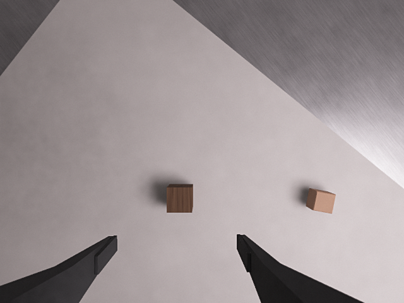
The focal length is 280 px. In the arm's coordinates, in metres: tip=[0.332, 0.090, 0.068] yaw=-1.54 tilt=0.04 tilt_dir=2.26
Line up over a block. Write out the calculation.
Block: at (180, 198)
Spot straight below the gripper: (187, 206)
Gap right in the picture ≈ -0.006 m
Gap up in the picture ≈ 0.007 m
Picture right, in the arm's axes = (cos(yaw), sin(yaw)) = (cos(-1.54), sin(-1.54)) = (0.031, -1.000)
Picture up, in the arm's axes = (-sin(yaw), cos(yaw)) = (1.000, 0.031)
Move = gap right × picture right + gap up × picture up = -0.006 × (0.031, -1.000) + 0.007 × (1.000, 0.031) = (0.007, 0.006) m
New position = tip + move = (0.332, 0.090) + (0.007, 0.006) = (0.339, 0.096) m
Distance to move = √(0.007² + 0.006²) = 0.009 m
Lined up before the move (within 0.02 m)? 0.009 < 0.02, so yes
